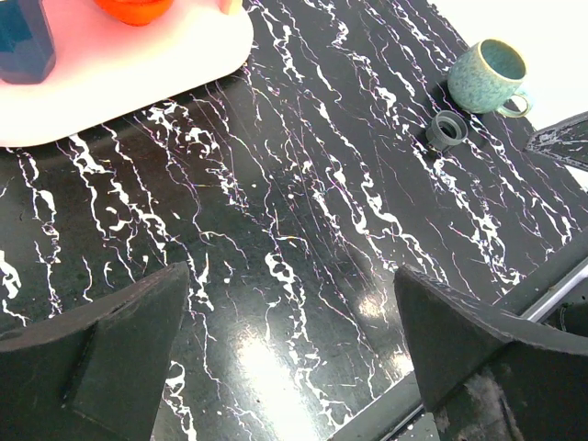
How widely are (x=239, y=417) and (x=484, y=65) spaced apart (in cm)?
58.6

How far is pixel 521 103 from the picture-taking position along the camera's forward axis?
608mm

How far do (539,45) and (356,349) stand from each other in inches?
25.53

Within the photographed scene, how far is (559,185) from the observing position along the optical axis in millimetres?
616

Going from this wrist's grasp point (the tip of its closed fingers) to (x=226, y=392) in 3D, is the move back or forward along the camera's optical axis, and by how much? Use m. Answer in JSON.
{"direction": "forward", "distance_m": 0.209}

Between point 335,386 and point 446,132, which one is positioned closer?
point 335,386

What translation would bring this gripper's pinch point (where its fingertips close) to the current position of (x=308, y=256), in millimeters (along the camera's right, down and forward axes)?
(18, 21, 289)

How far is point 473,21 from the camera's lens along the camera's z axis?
724 millimetres

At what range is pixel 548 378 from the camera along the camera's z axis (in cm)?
6.0

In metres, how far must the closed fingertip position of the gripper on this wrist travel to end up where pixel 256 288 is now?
0.266

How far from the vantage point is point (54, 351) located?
0.067 metres

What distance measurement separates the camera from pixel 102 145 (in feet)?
1.374

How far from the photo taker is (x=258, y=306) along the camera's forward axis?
399 mm

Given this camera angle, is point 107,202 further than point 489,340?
Yes

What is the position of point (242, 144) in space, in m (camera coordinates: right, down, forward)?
(-0.070, -0.104, 0.472)

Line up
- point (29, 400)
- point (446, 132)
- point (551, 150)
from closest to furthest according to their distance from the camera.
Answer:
point (29, 400)
point (551, 150)
point (446, 132)

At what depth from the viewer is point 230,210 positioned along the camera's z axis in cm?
43.2

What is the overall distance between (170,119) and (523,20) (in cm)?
66.0

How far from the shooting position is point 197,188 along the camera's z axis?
0.431 m

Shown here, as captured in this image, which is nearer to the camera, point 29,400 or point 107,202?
point 29,400

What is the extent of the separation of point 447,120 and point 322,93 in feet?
0.675

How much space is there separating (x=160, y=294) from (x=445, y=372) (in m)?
0.091

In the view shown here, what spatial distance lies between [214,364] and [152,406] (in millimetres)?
267

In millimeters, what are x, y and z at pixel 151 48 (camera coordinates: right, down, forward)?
(-184, -224, 453)

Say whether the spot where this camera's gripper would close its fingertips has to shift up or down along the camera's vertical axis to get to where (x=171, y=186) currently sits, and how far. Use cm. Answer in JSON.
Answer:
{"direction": "up", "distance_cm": 6.3}

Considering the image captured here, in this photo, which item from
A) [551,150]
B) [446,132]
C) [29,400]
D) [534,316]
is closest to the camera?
[29,400]

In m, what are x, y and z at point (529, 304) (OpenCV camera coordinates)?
(0.338, 0.116, 0.511)
